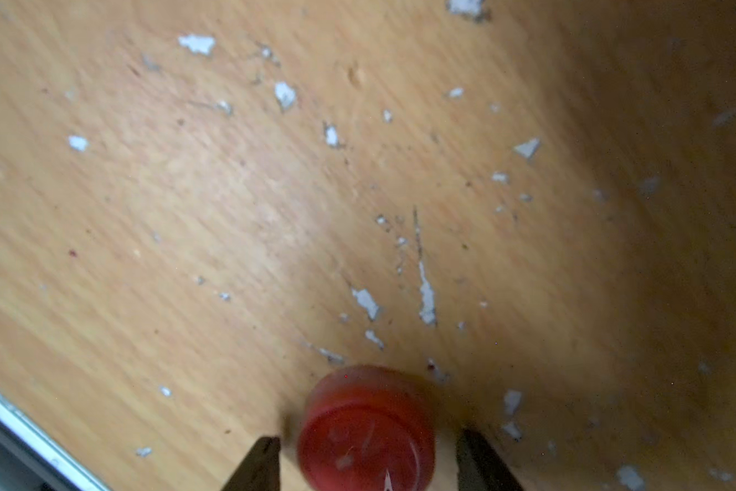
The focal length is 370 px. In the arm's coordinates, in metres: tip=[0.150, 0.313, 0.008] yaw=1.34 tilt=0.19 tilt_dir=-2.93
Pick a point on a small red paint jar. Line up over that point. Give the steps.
Small red paint jar: pixel (365, 441)
Spot straight below the gripper: (361, 454)
Error right in the image ≈ 0.001 m
Error up in the image ≈ 0.012 m
Image right, in the arm's axes = (cos(yaw), sin(yaw)) = (cos(1.34), sin(1.34)) = (0.229, 0.973)
Image up, in the arm's axes = (-sin(yaw), cos(yaw)) = (-0.973, 0.229)
Move = error right * image right + error up * image up = 0.001 * (0.229, 0.973) + 0.012 * (-0.973, 0.229) = (-0.011, 0.004) m
Goal = tip + move = (0.150, 0.313) + (-0.011, 0.004) = (0.139, 0.317) m
Distance to move = sqrt((-0.011)^2 + 0.004^2) = 0.012 m
Lined up before the move (within 0.02 m)? 0.012 < 0.02, so yes
